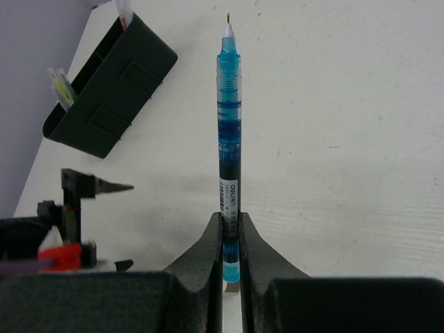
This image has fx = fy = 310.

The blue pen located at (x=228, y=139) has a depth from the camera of 12.8 cm.
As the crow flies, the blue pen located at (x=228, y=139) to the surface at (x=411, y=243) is 20.9 cm.
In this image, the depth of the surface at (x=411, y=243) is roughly 24.7 cm.
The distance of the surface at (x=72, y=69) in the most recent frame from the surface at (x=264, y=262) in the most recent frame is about 85.0 cm.
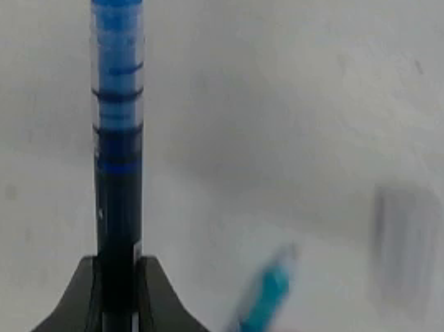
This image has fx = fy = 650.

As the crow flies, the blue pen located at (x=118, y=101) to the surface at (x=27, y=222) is 9.3 cm.
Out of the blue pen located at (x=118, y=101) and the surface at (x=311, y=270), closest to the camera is the blue pen located at (x=118, y=101).
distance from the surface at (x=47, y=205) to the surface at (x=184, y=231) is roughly 4.2 cm
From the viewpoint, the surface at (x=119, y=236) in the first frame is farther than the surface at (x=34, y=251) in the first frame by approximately 20.5 cm.
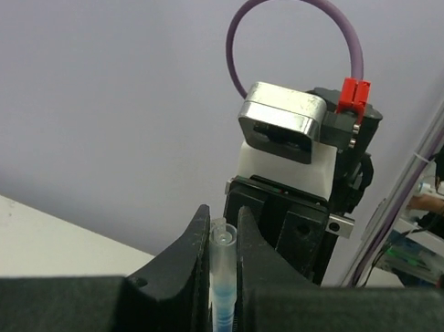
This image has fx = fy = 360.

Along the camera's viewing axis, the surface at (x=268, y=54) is 68.7 cm out.
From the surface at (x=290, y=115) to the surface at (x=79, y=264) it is 61.5 cm.
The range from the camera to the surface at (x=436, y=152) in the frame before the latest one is 18.4 cm.
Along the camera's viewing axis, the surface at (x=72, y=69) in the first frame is 79.4 cm out.
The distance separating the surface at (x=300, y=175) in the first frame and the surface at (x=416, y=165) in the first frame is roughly 10.9 cm.
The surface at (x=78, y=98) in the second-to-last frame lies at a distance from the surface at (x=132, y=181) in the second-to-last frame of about 5.9 cm.
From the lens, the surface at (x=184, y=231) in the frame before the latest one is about 19.6 cm away.
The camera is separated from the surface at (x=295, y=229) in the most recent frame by 18.6 cm.
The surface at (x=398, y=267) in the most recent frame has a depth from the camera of 120.4 cm.
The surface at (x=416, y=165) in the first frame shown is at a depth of 26.4 cm.
